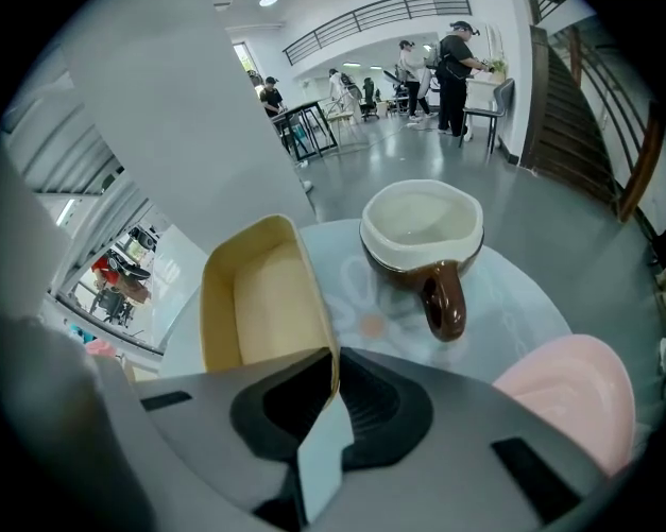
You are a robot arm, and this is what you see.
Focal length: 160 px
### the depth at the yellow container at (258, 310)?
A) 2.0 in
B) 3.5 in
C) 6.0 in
C

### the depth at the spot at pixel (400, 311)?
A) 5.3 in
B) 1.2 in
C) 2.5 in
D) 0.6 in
A

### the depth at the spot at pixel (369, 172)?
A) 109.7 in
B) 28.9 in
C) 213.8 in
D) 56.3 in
D

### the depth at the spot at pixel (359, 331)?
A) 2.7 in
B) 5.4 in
B

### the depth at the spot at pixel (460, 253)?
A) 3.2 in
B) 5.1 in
A

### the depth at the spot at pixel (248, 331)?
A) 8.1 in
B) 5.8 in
B

